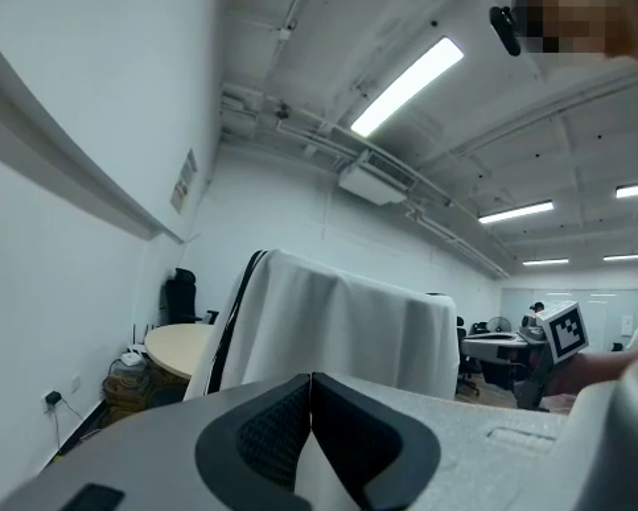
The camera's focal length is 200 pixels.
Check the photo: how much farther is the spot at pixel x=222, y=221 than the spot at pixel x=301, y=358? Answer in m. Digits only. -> 2.32
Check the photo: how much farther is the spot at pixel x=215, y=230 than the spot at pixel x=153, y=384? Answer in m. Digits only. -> 1.38
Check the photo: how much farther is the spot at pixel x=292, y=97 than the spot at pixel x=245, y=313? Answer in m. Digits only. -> 1.89
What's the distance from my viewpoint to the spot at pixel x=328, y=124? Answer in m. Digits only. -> 2.16
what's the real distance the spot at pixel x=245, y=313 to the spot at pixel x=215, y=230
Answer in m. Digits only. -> 2.61
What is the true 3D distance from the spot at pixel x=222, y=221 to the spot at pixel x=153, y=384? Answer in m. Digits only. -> 2.01
